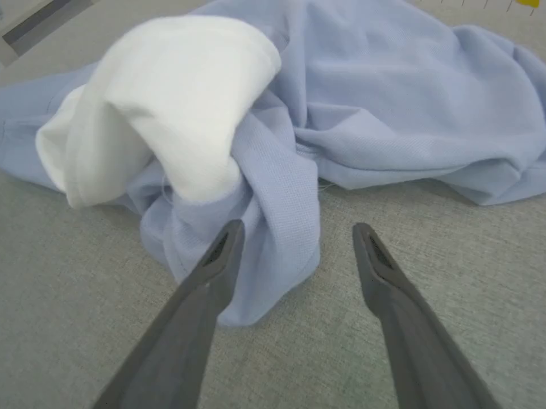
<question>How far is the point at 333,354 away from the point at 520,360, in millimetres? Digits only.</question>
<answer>75</answer>
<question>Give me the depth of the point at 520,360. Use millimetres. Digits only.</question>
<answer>103</answer>
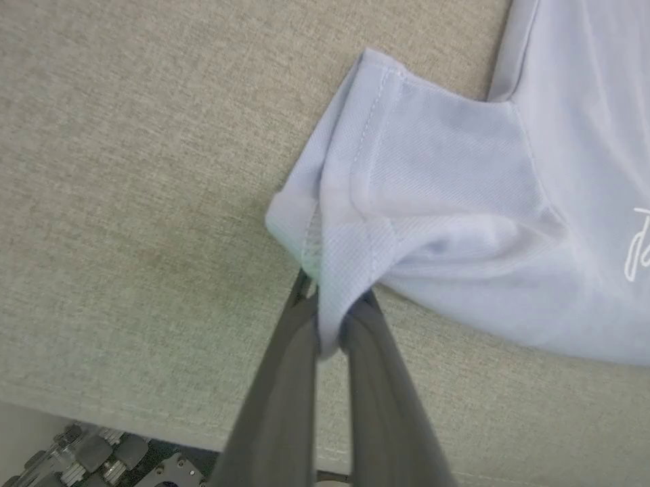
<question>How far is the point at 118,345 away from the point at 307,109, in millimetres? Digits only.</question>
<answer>107</answer>
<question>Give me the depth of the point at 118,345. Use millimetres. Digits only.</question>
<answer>111</answer>
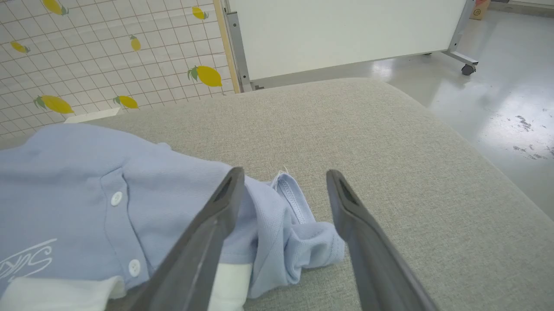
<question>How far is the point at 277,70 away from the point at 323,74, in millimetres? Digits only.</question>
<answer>290</answer>
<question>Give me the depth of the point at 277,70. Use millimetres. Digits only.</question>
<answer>1077</answer>
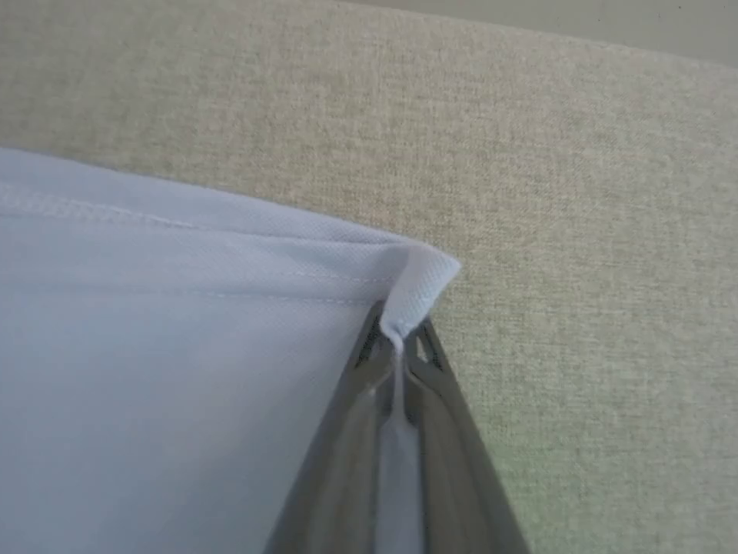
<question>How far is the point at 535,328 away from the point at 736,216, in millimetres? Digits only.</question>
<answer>94</answer>
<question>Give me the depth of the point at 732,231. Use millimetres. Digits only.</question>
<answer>130</answer>
